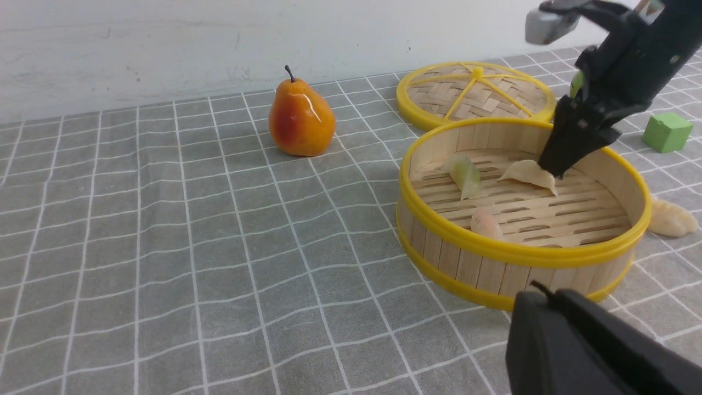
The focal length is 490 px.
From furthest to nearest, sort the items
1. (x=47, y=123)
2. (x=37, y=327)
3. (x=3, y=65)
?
(x=47, y=123) > (x=3, y=65) > (x=37, y=327)

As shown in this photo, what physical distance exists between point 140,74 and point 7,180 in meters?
0.208

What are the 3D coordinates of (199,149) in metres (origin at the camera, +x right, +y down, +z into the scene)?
(-0.193, -0.068, 0.619)

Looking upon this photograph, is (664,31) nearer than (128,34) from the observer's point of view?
Yes

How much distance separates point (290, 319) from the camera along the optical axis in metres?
0.402

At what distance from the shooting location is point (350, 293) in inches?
16.67

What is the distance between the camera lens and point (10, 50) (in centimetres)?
59.5

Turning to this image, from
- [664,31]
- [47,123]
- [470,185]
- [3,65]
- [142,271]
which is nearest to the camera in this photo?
[664,31]

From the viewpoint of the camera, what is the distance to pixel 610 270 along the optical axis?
399 mm

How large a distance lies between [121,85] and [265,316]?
0.433m

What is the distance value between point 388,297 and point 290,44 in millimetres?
441

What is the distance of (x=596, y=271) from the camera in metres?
0.393

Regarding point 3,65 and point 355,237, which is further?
point 3,65

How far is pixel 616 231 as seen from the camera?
1.444 feet

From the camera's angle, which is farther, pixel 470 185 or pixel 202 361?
pixel 470 185

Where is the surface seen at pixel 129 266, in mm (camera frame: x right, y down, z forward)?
(-204, 57, 452)

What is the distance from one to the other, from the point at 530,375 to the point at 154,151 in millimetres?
597

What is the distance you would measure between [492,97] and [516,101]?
3.1 cm

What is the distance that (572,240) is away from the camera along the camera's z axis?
0.433 meters

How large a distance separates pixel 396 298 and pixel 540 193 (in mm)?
186

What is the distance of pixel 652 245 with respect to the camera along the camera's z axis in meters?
0.471

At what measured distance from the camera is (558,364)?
3.42 inches

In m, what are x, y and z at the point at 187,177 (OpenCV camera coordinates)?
(-0.191, -0.030, 0.568)
